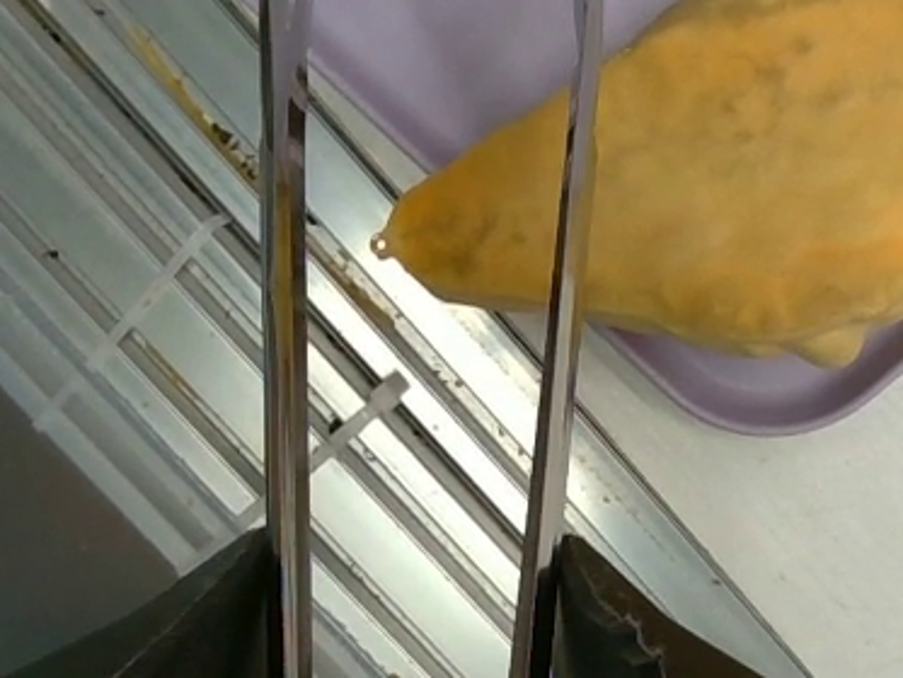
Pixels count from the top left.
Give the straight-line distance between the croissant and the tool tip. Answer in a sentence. The croissant is located 115 mm from the end effector's fingertips.
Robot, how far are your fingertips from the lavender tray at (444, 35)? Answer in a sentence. Measured at the fingertips, my distance to the lavender tray is 147 mm.
